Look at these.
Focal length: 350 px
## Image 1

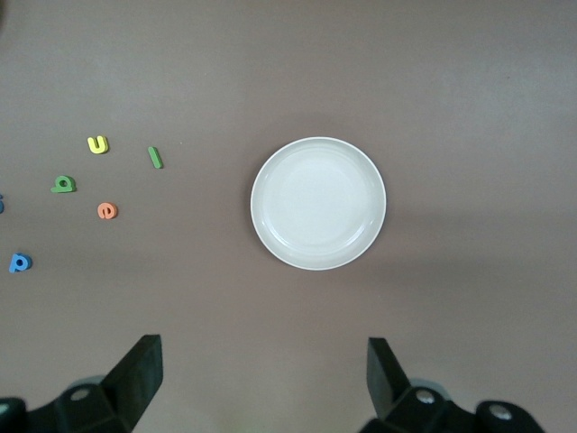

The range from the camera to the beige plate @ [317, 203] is 53.1 centimetres.
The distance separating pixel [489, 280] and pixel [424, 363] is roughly 18.0 centimetres.
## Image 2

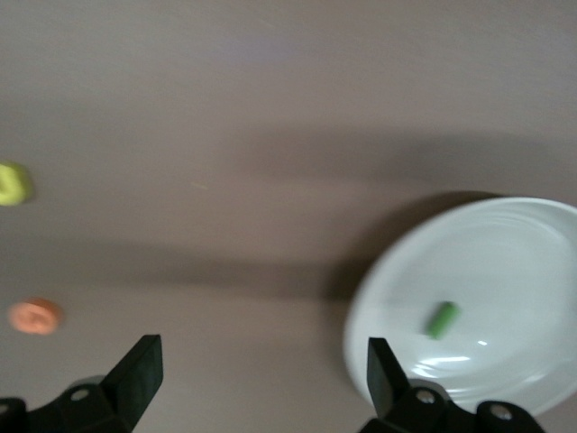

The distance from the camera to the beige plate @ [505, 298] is 26.3 centimetres.
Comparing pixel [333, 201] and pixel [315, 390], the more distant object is pixel [315, 390].
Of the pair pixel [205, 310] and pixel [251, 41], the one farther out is pixel [205, 310].
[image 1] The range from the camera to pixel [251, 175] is 52.5 centimetres.
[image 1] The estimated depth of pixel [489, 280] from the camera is 56.3 centimetres.
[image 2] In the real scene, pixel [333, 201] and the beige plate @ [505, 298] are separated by 15.5 centimetres, point to point.
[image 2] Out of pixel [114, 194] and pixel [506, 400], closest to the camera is pixel [114, 194].
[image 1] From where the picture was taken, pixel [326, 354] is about 59.2 centimetres away.
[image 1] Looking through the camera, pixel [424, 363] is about 59.6 centimetres away.
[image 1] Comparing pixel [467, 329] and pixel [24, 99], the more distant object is pixel [467, 329].
